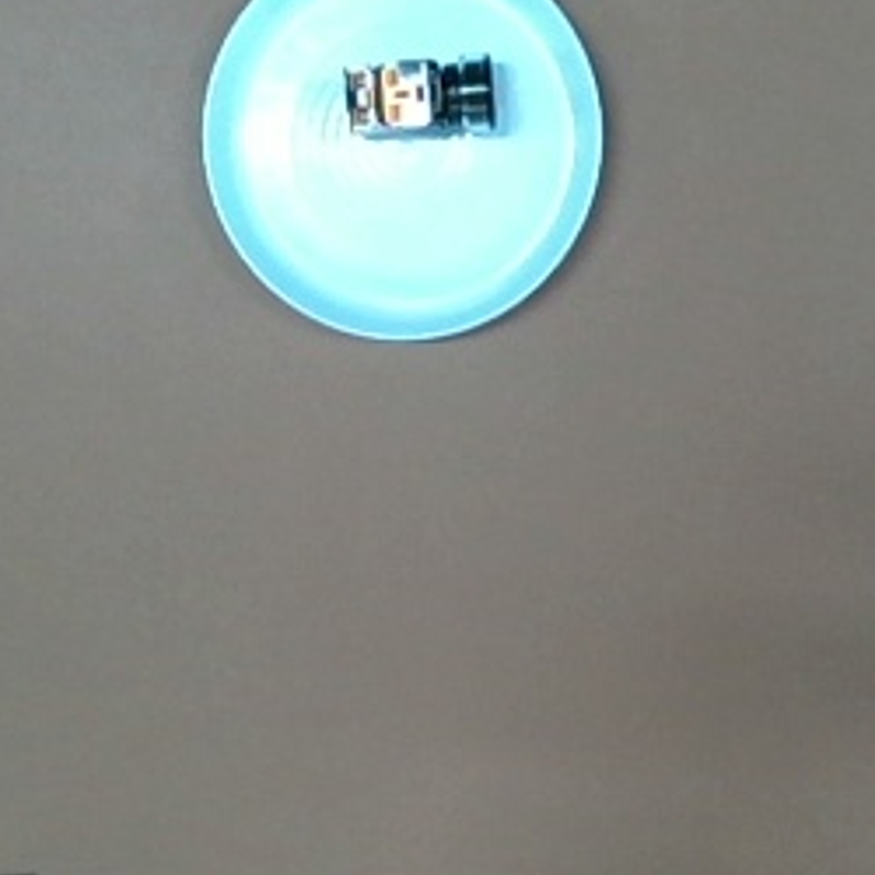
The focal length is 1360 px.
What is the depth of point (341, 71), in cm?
63.5
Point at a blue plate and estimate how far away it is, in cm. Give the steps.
Location: (404, 253)
Endpoints: (204, 136), (603, 136)
Apparent size = 603 - 204 = 399 px
Actual size: about 18.6 cm
Distance from the camera = focal length * actual size / apparent size = 1360 * 18.6 / 399 = 63.4 cm
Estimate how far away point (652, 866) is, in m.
0.686
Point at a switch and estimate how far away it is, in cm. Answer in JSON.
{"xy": [421, 96], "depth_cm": 61.1}
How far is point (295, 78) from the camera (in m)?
0.635
